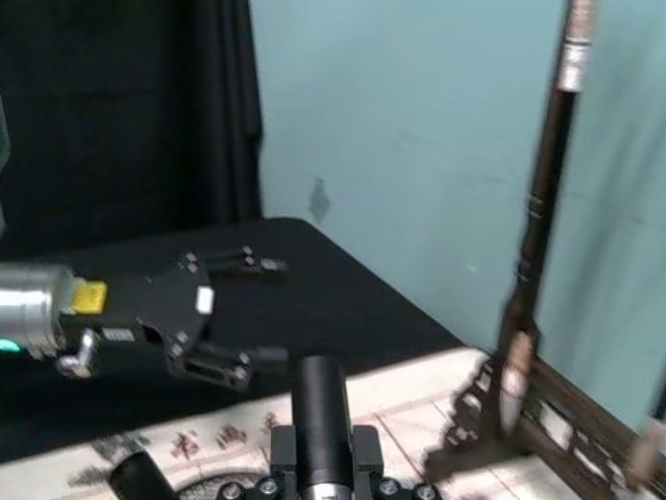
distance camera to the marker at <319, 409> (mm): 164
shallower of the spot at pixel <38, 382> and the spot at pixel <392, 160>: spot at pixel <38, 382>
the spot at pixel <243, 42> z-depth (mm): 949
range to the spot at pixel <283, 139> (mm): 911
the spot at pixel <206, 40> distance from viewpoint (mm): 926
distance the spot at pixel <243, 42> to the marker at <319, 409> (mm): 900
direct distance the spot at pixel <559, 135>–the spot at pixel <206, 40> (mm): 789
